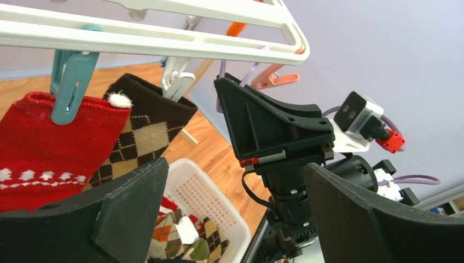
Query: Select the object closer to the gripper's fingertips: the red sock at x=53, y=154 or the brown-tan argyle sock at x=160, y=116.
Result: brown-tan argyle sock
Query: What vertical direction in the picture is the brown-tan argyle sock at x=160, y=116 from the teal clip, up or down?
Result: down
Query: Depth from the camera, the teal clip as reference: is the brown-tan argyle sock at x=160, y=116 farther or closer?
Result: farther
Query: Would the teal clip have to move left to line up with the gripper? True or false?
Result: False
